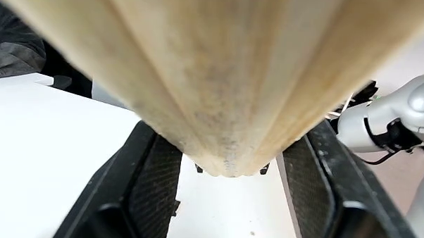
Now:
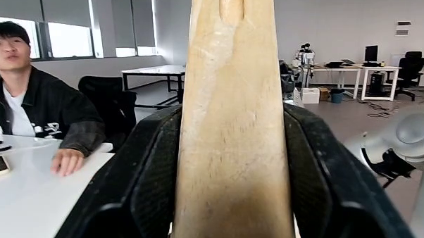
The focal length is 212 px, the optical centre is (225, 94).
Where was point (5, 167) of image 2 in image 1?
out of view
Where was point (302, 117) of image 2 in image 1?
on the gripper
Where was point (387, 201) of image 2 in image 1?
on the gripper
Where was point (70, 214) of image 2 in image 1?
on the gripper
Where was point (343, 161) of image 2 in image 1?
on the gripper
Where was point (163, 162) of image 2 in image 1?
on the gripper
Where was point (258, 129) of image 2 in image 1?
moved
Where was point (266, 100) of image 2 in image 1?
moved
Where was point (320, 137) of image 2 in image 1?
on the gripper
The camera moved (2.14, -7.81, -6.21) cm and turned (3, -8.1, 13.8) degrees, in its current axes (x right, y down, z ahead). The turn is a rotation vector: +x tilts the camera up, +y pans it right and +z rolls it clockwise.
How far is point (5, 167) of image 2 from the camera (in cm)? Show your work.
In image 1: out of view, so can't triangulate
Depth by eye ≈ 63.5 cm
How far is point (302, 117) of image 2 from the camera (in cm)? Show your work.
In image 1: it moves with the camera, so can't triangulate
Depth by eye ≈ 7.3 cm
